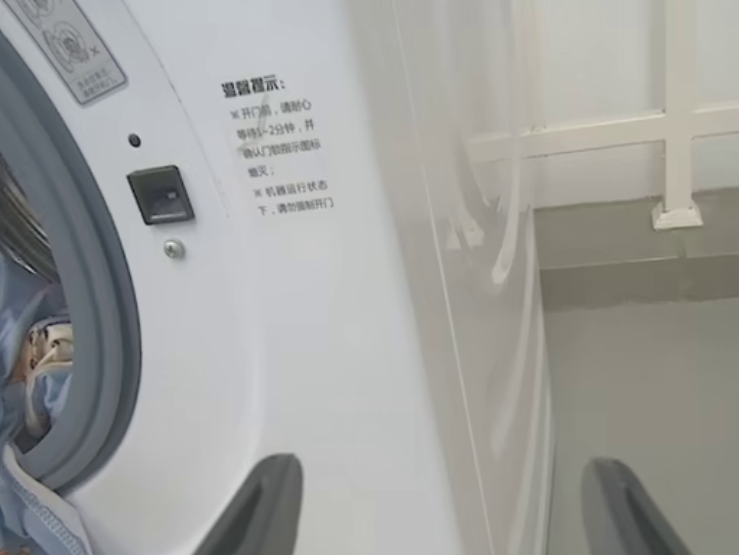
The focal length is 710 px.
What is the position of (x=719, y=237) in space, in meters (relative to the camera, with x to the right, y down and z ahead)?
(0.530, -0.062, 1.058)

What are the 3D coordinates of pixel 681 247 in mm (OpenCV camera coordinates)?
(471, -46, 1055)

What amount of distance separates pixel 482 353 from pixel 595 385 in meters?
0.56

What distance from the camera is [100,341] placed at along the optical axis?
34.2cm

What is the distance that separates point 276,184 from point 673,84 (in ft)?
3.24

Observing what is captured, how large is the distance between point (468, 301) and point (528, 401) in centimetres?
26.0

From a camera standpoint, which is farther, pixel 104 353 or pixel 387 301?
pixel 104 353

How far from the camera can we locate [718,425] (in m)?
0.77

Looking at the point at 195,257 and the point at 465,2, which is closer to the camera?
the point at 195,257

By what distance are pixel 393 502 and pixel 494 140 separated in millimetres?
270

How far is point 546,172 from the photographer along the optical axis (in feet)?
4.10

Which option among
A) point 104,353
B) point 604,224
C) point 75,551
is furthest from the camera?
point 604,224

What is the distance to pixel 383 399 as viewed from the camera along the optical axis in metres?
0.29

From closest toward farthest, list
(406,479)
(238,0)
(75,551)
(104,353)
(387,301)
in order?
1. (238,0)
2. (387,301)
3. (406,479)
4. (104,353)
5. (75,551)

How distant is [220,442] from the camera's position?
1.152 ft

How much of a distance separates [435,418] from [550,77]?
0.97 meters

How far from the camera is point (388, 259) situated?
267 millimetres

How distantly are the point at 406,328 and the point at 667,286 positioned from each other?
0.88m

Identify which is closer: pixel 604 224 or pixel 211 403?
pixel 211 403

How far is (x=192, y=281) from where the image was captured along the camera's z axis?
316 millimetres

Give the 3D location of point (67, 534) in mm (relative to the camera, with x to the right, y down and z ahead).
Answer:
(-174, 146, 395)

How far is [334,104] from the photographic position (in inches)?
9.82

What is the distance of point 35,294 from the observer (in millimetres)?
471
